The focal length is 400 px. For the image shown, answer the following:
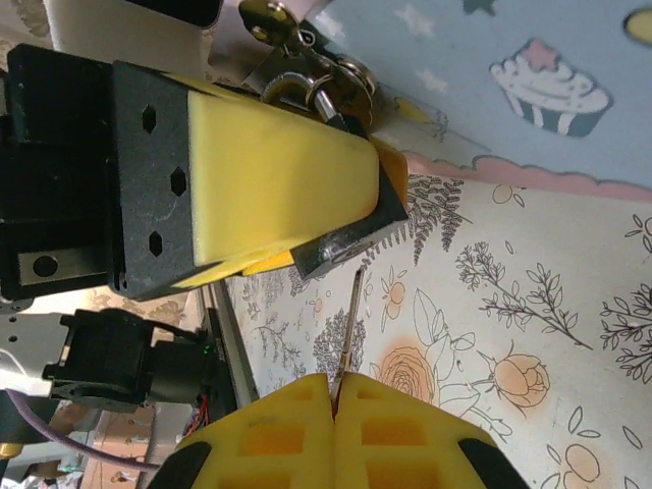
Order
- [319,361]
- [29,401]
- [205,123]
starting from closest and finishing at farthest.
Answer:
[205,123] < [319,361] < [29,401]

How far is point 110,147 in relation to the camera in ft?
0.363

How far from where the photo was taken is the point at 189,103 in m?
0.074

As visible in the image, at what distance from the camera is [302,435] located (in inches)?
2.76

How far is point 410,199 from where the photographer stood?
19.6cm

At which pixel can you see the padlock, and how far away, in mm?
[351,236], 88 mm

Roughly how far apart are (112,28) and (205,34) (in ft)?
0.092

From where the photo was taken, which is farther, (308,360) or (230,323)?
(230,323)

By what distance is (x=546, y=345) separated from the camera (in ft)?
0.389

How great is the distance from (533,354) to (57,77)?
0.507ft

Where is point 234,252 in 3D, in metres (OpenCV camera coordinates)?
(-0.018, 0.002, 0.077)

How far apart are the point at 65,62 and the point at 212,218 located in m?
0.068

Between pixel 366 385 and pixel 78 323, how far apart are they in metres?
0.369

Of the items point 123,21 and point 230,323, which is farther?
point 230,323

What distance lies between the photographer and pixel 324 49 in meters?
0.084

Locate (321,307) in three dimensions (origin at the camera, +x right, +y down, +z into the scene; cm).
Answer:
(-0.5, 4.0, 25.3)

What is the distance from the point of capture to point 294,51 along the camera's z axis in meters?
0.089

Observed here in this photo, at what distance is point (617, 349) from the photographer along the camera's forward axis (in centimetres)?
10.2

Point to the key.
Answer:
[348,326]
